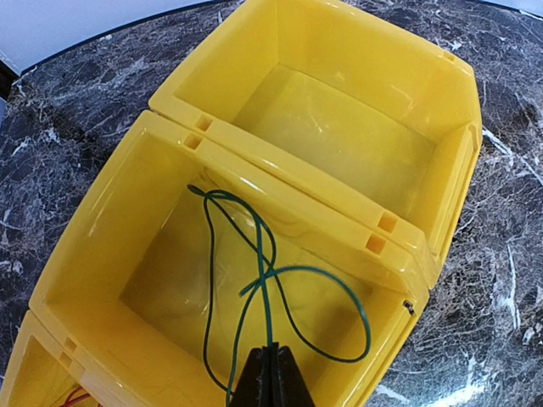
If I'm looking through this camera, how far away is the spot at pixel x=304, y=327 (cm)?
17.1 centimetres
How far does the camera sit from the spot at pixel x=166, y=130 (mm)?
126 millimetres
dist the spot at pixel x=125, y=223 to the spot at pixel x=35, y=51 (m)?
0.329 metres
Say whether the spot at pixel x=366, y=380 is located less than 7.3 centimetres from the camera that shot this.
no
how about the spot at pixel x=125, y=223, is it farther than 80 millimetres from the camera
yes
